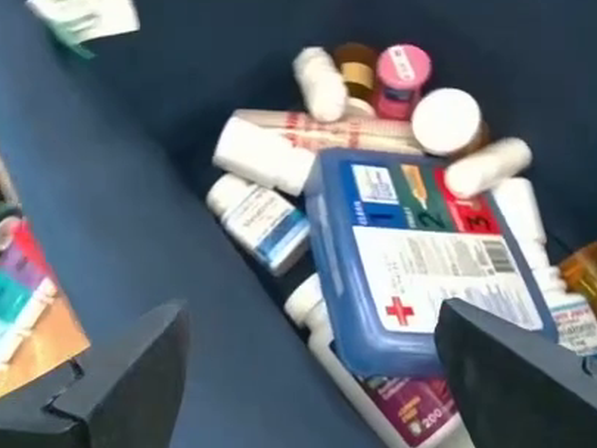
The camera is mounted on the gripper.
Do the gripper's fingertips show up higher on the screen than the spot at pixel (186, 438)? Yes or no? Yes.
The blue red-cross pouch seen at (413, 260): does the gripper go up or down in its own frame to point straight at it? Down.
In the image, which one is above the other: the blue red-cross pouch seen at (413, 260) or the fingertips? The blue red-cross pouch seen at (413, 260).
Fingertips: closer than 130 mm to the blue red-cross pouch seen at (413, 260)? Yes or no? No.
